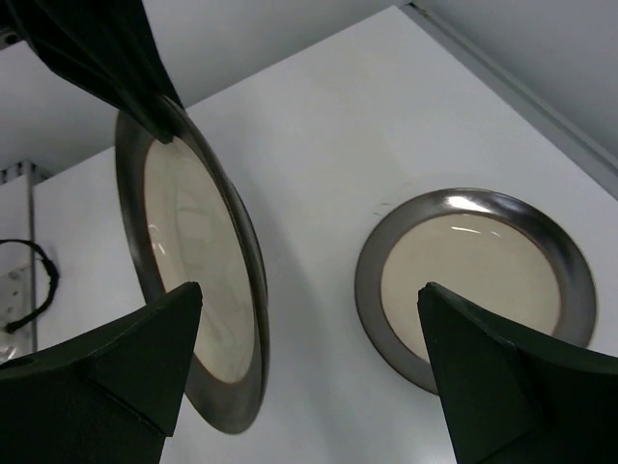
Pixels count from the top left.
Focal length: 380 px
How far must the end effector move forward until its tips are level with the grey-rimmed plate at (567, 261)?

about 141 mm

